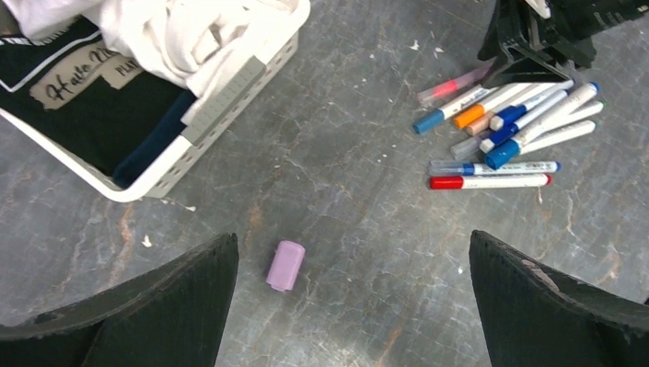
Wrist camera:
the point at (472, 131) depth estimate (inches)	14.9
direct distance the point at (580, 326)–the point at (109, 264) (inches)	14.8
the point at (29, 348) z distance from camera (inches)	2.3
